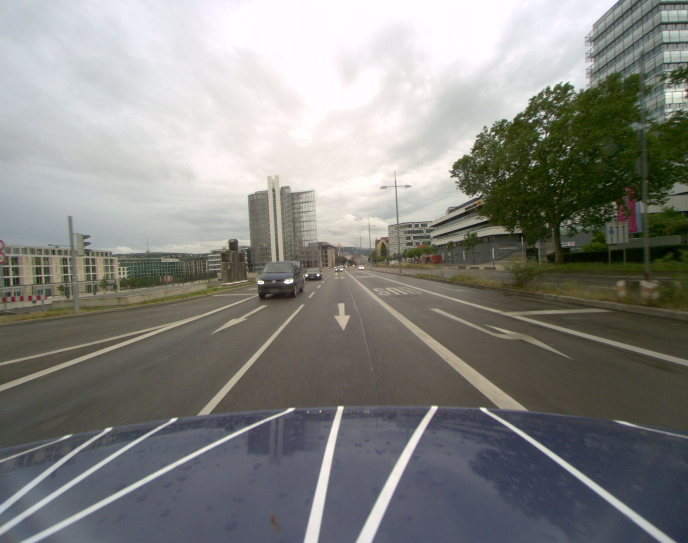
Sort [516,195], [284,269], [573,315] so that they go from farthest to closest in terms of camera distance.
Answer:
1. [516,195]
2. [284,269]
3. [573,315]

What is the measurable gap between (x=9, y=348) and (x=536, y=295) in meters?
16.7

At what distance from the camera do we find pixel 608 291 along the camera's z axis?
567 inches

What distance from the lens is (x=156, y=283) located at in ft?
89.6

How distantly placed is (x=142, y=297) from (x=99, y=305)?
5.30 feet

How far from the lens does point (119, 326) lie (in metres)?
8.95

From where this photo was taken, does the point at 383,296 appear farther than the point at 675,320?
Yes

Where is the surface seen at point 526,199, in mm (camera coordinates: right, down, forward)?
(16902, -6641, 25824)

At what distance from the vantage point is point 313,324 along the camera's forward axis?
8.04m

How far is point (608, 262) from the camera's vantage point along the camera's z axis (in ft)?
92.8

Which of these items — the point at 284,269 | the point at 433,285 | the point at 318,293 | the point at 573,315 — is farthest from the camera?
the point at 433,285

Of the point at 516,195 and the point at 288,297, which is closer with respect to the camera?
the point at 288,297

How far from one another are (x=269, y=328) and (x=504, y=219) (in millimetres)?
29706

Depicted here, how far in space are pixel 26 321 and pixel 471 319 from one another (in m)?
16.2

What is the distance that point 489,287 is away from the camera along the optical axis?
50.6 ft

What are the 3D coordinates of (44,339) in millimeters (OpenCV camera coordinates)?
(-8209, 1851, 7525)

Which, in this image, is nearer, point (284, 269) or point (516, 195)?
point (284, 269)

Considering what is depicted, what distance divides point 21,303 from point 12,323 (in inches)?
156

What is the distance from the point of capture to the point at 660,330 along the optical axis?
6647 mm

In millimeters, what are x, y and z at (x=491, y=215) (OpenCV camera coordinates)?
(16290, -6210, 30774)

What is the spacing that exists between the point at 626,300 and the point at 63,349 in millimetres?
14287

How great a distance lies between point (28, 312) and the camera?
49.0ft

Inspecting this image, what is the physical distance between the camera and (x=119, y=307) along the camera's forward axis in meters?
12.5
